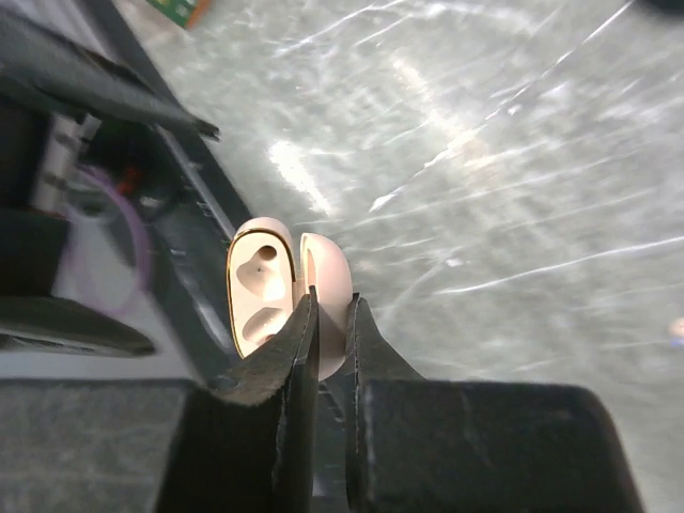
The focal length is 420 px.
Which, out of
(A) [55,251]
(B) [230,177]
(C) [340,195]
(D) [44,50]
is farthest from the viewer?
(B) [230,177]

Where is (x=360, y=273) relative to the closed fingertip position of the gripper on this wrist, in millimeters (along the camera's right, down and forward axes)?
(16, -1, 253)

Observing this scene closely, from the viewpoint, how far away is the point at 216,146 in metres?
0.457

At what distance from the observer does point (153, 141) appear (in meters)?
0.479

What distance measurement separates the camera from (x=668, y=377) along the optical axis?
1.061 feet

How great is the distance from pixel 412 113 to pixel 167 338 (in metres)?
0.353

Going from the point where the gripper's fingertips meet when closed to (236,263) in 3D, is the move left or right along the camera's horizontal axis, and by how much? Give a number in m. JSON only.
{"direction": "left", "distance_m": 0.033}

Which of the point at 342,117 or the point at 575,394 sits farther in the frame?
the point at 342,117

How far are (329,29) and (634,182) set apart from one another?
0.311 m

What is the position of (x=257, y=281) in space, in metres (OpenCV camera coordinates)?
(-0.032, 0.010, 0.147)

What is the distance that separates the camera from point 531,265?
356 millimetres

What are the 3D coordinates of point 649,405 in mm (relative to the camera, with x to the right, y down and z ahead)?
(236, 119, 327)

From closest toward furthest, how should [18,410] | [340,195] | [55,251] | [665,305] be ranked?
[18,410] → [55,251] → [665,305] → [340,195]

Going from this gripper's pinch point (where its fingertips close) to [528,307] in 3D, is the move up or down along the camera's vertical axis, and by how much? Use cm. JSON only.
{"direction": "down", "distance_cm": 2.7}

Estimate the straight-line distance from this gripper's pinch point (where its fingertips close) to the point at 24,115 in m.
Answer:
0.164

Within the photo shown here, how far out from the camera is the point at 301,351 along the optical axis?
0.308 ft

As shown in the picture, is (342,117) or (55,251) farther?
(342,117)

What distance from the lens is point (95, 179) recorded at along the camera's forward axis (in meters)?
0.505

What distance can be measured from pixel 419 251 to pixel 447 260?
2.6 cm

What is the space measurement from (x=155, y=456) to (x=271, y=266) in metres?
0.117

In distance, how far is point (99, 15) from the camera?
52.0 cm

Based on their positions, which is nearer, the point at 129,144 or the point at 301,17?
the point at 301,17

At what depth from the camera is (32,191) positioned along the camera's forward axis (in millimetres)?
194

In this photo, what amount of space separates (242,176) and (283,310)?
0.327 metres

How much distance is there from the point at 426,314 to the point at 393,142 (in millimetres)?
163

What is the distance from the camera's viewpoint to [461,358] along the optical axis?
372mm

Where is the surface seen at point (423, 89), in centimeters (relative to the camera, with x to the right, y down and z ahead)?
(6.9, -15.3, 38.8)
